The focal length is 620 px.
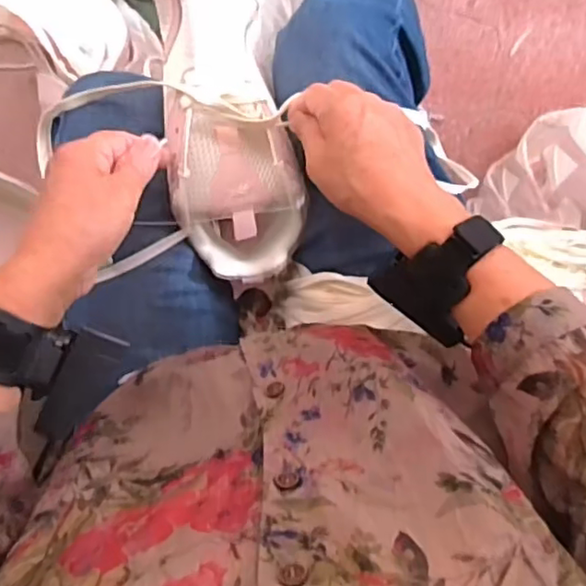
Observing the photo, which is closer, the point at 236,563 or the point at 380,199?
the point at 236,563

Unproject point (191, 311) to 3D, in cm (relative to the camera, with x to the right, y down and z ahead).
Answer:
(-7.8, 1.4, 47.4)

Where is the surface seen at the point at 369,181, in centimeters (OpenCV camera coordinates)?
(4.4, -6.5, 35.8)

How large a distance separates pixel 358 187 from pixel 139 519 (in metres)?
0.21

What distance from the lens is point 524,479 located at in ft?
1.07

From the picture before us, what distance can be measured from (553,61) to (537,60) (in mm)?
21

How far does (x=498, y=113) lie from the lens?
33.63 inches

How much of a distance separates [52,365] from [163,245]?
0.448 ft

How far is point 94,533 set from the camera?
28.8 centimetres

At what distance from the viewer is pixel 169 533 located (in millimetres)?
277

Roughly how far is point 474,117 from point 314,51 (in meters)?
0.49

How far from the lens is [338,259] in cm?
46.2

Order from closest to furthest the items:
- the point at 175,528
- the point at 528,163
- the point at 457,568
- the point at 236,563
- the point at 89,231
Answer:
the point at 457,568, the point at 236,563, the point at 175,528, the point at 89,231, the point at 528,163

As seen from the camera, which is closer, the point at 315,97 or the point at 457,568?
the point at 457,568

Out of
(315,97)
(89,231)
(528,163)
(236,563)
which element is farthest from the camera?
(528,163)

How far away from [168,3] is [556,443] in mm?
360

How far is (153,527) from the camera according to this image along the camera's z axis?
11.16 inches

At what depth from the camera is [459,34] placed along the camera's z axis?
832 mm

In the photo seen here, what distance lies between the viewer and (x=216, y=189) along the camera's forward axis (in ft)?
1.45

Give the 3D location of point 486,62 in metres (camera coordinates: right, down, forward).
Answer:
(0.264, -0.316, 0.840)

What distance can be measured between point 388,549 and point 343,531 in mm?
22

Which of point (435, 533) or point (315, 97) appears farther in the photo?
point (315, 97)

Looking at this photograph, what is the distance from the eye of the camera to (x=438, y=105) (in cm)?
85.6
